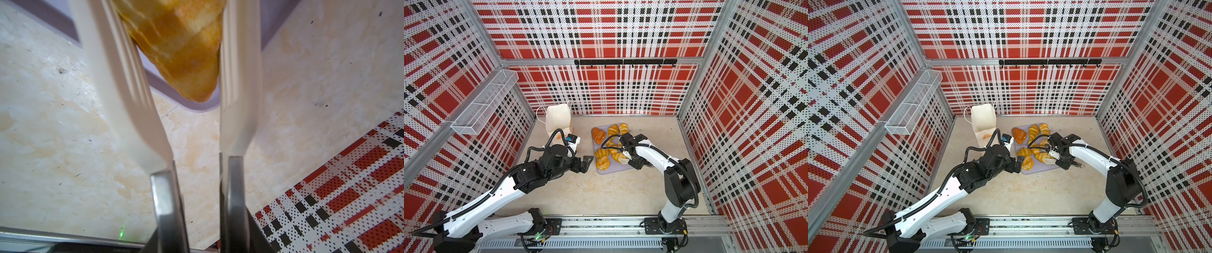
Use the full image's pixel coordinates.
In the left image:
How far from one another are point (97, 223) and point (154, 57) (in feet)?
0.86

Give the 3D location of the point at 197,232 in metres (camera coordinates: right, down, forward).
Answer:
(-0.017, 0.234, 0.326)

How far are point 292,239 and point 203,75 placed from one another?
461 mm

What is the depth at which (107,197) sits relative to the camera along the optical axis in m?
0.19

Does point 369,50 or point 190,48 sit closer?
point 190,48

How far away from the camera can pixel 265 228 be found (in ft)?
1.31

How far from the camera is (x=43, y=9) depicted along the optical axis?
0.09 meters

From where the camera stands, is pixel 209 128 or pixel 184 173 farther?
pixel 184 173

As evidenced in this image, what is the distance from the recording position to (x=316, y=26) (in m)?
0.15

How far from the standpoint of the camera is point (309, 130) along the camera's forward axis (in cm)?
24.9

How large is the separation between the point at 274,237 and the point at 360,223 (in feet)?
0.61

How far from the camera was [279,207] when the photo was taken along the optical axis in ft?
1.32

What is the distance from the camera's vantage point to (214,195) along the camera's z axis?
0.27 m

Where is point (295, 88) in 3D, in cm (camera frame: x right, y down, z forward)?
(12.1, -4.4, 18.9)

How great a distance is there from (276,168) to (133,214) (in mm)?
269

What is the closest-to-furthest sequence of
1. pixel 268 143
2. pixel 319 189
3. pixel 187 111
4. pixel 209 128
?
pixel 187 111
pixel 209 128
pixel 268 143
pixel 319 189

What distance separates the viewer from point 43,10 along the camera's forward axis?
8.9 cm
